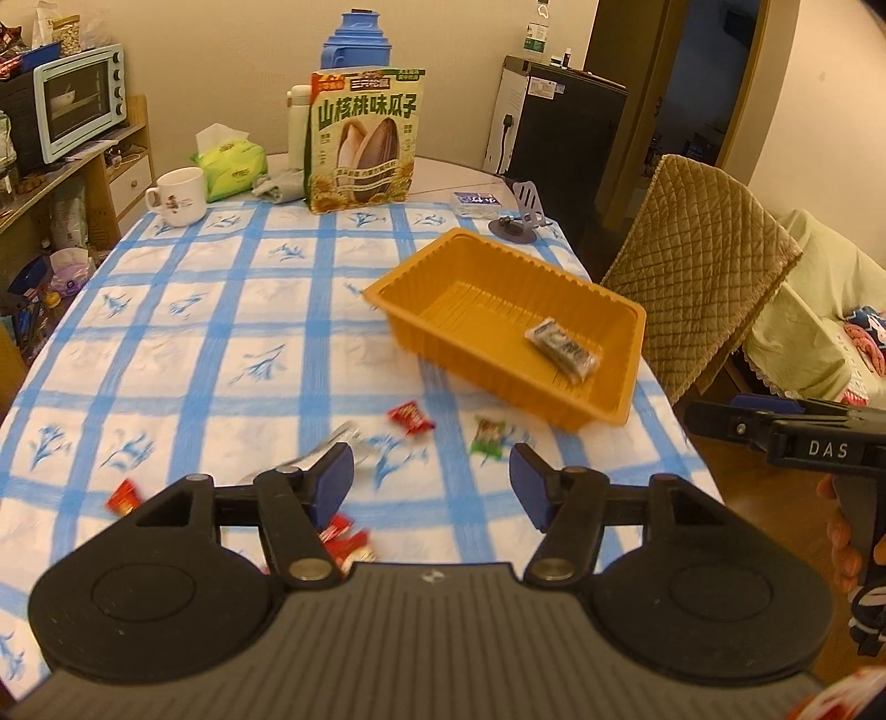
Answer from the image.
teleop here, will the orange plastic tray fit between the pads at 59 cm open? (Y/N)
Y

What is the depth value of the large sunflower-seed bag?
60.8 cm

For my depth test, please say which of the orange plastic tray and the quilted chair is the farther object.
The quilted chair

